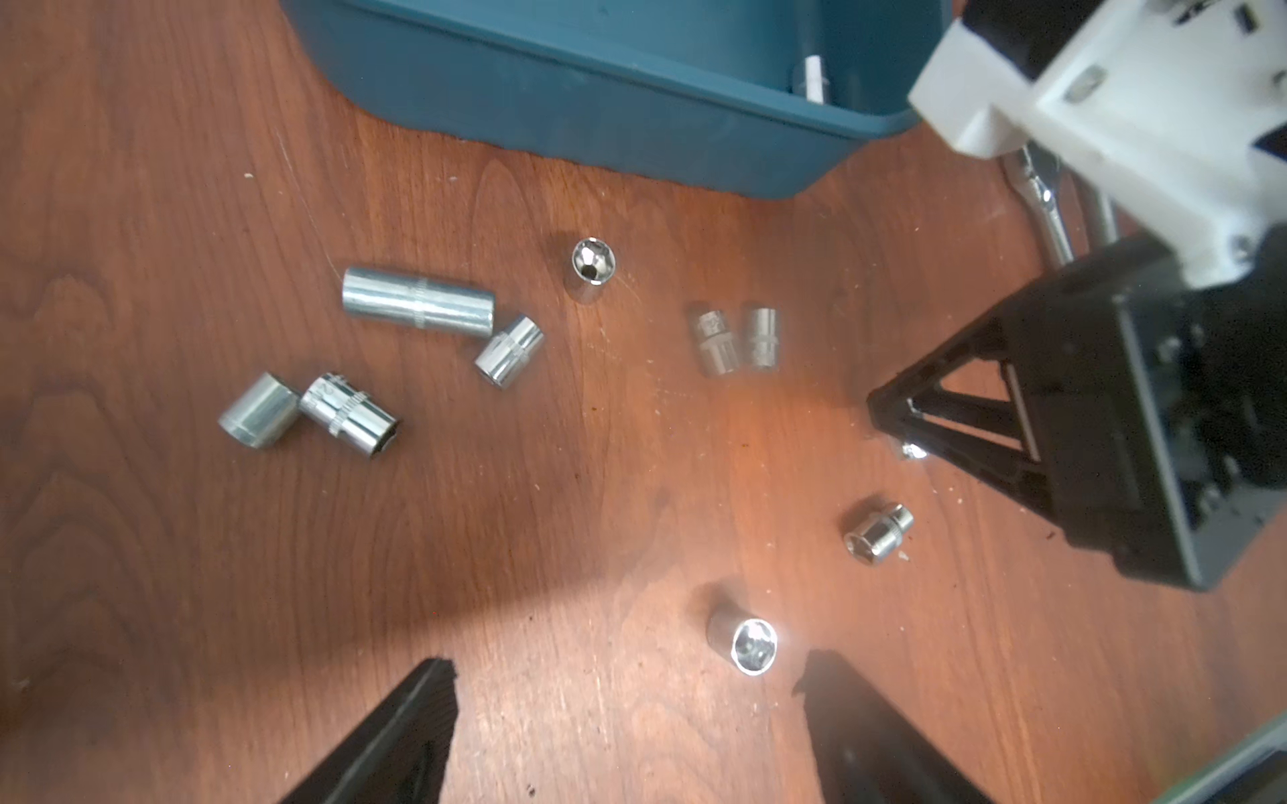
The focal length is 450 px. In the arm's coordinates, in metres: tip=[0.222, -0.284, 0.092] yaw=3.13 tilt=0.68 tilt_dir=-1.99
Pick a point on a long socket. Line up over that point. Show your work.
Long socket: at (417, 302)
Going straight down, the gripper lands at: (571, 580)
Gap right in the image: about -0.057 m
Gap up in the image: about 0.092 m
Image right, in the arm's axes = (cos(yaw), sin(yaw)) = (cos(3.13), sin(3.13)) = (-1.000, 0.012)
Image up, in the arm's axes = (-sin(yaw), cos(yaw)) = (-0.012, -1.000)
Move = gap right * image right + gap up * image up = -0.057 * (-1.000, 0.012) + 0.092 * (-0.012, -1.000) = (0.056, -0.093) m
Target = tip + move = (0.222, -0.284) + (0.056, -0.093) = (0.278, -0.377) m
Length of the move = sqrt(0.056^2 + (-0.093)^2) = 0.109 m
Lined up already (within 0.02 m)? 0.109 >= 0.02, so no
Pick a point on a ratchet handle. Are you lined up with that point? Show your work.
Ratchet handle: at (1045, 202)
Going straight down, the gripper lands at: (571, 580)
Gap right in the image: about 0.273 m
Gap up in the image: about 0.186 m
Image right, in the arm's axes = (cos(yaw), sin(yaw)) = (cos(3.13), sin(3.13)) = (-1.000, 0.012)
Image up, in the arm's axes = (-sin(yaw), cos(yaw)) = (-0.012, -1.000)
Move = gap right * image right + gap up * image up = 0.273 * (-1.000, 0.012) + 0.186 * (-0.012, -1.000) = (-0.275, -0.183) m
Target = tip + move = (0.222, -0.284) + (-0.275, -0.183) = (-0.053, -0.467) m
Length of the move = sqrt((-0.275)^2 + (-0.183)^2) = 0.330 m
Lined up (within 0.02 m)? 0.330 >= 0.02, so no
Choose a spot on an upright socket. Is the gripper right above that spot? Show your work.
Upright socket: at (745, 639)
Going straight down, the gripper lands at: (571, 580)
Gap right in the image: about 0.065 m
Gap up in the image: about -0.021 m
Image right, in the arm's axes = (cos(yaw), sin(yaw)) = (cos(3.13), sin(3.13)) = (-1.000, 0.012)
Image up, in the arm's axes = (-sin(yaw), cos(yaw)) = (-0.012, -1.000)
Move = gap right * image right + gap up * image up = 0.065 * (-1.000, 0.012) + (-0.021) * (-0.012, -1.000) = (-0.065, 0.022) m
Target = tip + move = (0.222, -0.284) + (-0.065, 0.022) = (0.157, -0.262) m
Length of the move = sqrt((-0.065)^2 + 0.022^2) = 0.069 m
Lined up (within 0.02 m)? 0.069 >= 0.02, so no
